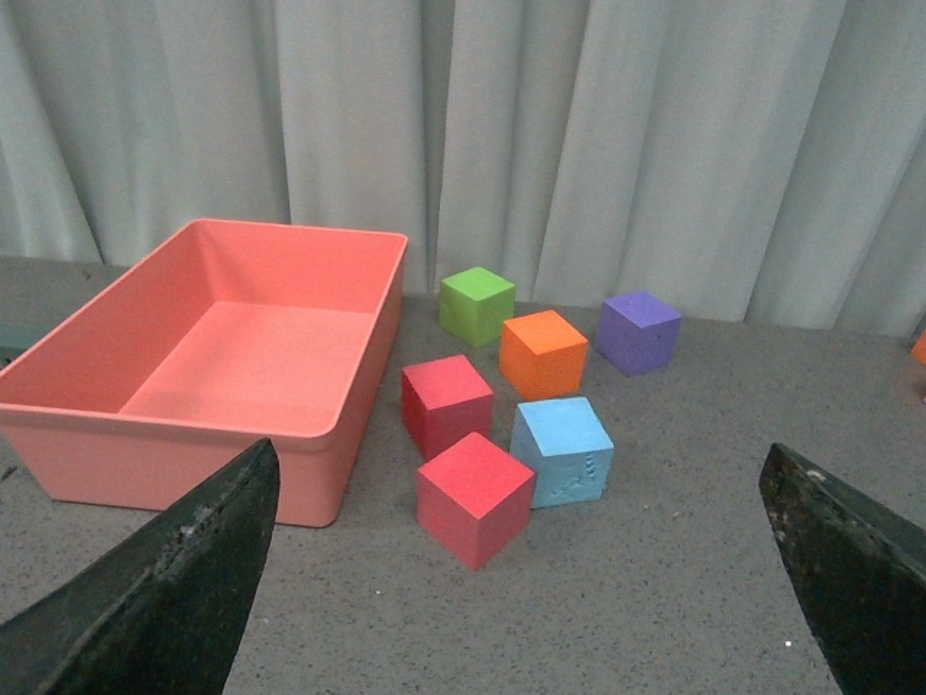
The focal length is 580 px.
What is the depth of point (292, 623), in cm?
36.4
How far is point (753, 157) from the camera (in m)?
0.596
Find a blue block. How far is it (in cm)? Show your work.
Pixel: (560, 440)
Edges: (554, 400), (569, 501)
Apparent span = sqrt((569 - 554)^2 + (501 - 400)^2) = 102 px
True span ≈ 8.0 cm
Distance from the camera = focal length * true span / apparent span = 580 * 8.0 / 102 = 45.5 cm
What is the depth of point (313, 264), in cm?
65.1
